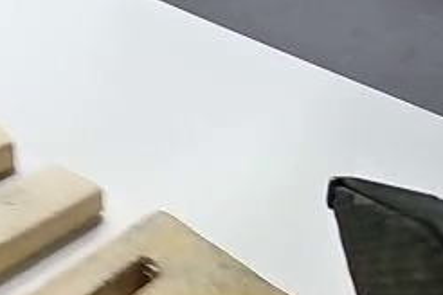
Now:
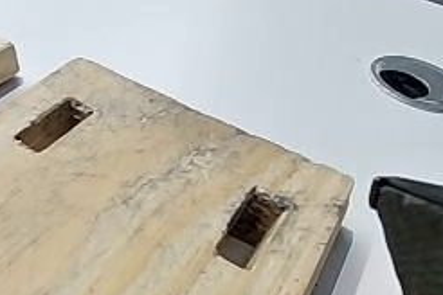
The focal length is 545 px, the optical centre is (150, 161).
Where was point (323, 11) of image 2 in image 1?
[420, 163]
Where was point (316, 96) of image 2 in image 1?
hidden
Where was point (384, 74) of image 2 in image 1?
out of view
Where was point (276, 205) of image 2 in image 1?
out of view
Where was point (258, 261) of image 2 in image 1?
out of view
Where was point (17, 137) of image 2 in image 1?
out of view
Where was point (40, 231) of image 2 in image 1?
out of view
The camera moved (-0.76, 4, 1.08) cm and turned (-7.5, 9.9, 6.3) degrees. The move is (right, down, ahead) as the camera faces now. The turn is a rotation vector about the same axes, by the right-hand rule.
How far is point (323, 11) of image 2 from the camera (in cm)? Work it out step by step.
In image 1: (420, 163)
Lens distortion: small
Corrected for the turn = (420, 163) rotated by (7.5, -9.9, -6.3) degrees = (308, 70)
Disparity in y = 70 - 11 = 59 px
Pixels from centre = 70 - 161 = -91 px
Depth = (focal length * move down - pixels from centre * move ahead) / disparity = (545 * 4 - (-91) * 1.08) / 59 = (2180 - (-98.28)) / 59 = 2278.28 / 59 = 38.6 cm
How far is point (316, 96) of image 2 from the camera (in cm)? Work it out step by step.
In image 1: hidden, so can't triangulate
Estimated depth: about 30.7 cm
